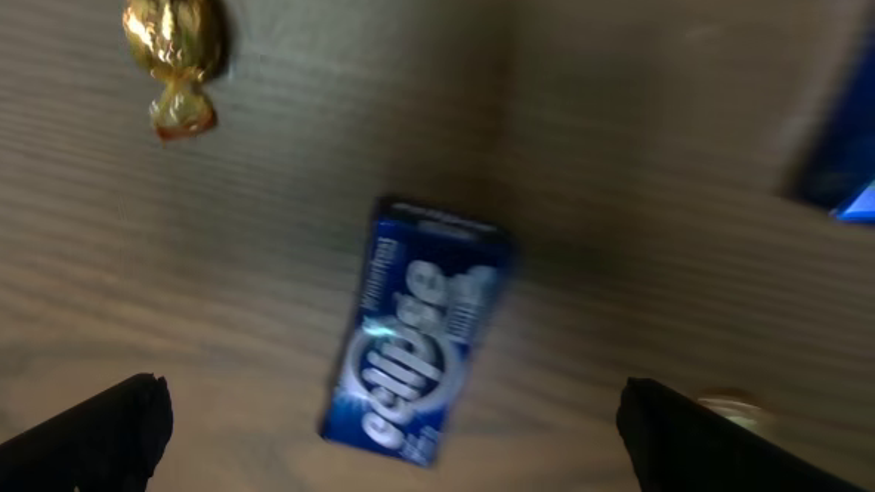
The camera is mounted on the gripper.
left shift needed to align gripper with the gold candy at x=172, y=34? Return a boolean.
True
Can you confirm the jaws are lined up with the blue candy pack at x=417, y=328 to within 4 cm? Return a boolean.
True
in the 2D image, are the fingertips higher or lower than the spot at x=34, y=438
Higher
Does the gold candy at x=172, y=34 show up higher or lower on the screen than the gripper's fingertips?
Higher
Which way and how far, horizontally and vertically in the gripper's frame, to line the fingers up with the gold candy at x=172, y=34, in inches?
2.2 in to the left, then 2.4 in up
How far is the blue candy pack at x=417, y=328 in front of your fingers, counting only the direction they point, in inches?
Approx. 1.5 in
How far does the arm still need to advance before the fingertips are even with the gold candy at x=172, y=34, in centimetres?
Approx. 5.2 cm
